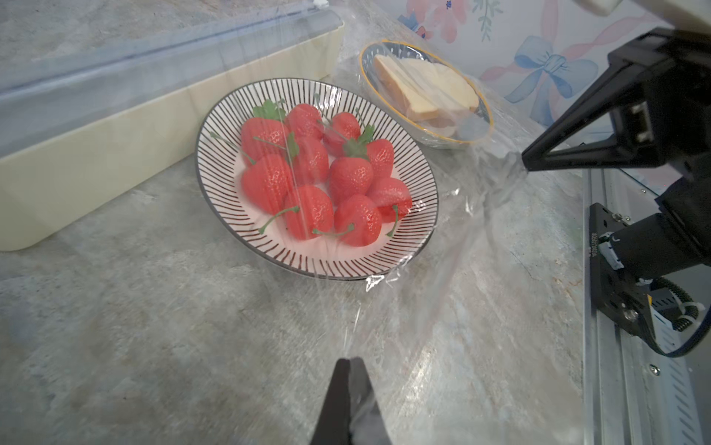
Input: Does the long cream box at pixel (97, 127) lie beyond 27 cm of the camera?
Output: No.
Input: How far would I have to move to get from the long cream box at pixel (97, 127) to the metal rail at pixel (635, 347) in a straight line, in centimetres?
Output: 51.1 cm.
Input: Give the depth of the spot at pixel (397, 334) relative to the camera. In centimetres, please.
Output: 19.4 cm.
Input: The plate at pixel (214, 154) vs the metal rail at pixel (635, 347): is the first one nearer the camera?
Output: Yes.
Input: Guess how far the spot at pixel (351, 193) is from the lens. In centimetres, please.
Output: 20.6 cm.
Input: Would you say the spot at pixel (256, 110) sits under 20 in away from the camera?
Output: Yes.
